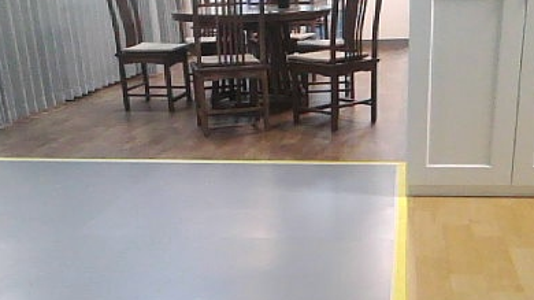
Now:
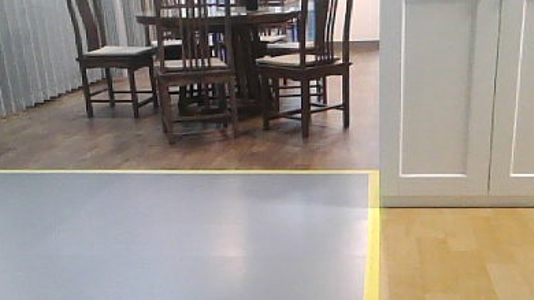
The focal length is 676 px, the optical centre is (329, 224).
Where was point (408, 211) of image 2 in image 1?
[434, 200]
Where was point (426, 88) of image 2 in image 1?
[453, 82]
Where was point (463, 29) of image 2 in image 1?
[489, 25]
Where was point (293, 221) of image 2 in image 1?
[324, 207]
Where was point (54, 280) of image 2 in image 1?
[102, 257]
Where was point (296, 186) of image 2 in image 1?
[326, 176]
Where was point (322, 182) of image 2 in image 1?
[351, 172]
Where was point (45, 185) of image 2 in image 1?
[89, 173]
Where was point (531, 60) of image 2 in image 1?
out of view
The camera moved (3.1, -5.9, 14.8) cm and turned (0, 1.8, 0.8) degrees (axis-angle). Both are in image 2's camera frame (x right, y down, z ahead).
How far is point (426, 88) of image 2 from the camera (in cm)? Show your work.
Same point in image 1: (453, 82)
Lens distortion: small
Corrected for the turn = (453, 82) rotated by (0, -1.8, -0.8) degrees = (429, 81)
Shift in y = 81 - 88 = -7 px, too small to triangulate
Depth ~ 275.9 cm
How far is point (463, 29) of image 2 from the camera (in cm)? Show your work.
Same point in image 1: (489, 25)
Lens distortion: small
Corrected for the turn = (489, 25) rotated by (0, -1.8, -0.8) degrees = (464, 24)
Shift in y = 24 - 29 = -5 px, too small to triangulate
Depth ~ 266.5 cm
